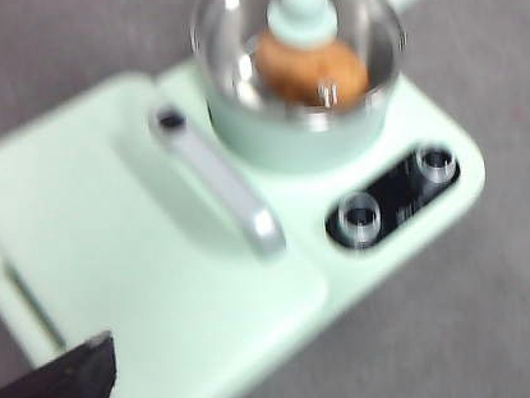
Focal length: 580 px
The lateral correction needed for the orange-brown potato at 291,71 is to the left.
Viewed through the wrist-mounted camera, the orange-brown potato at 291,71 is displaced vertically from the gripper's boresight by 1.7 centimeters up.
To be level with the orange-brown potato at 291,71, the gripper must still advance 32.8 centimeters.
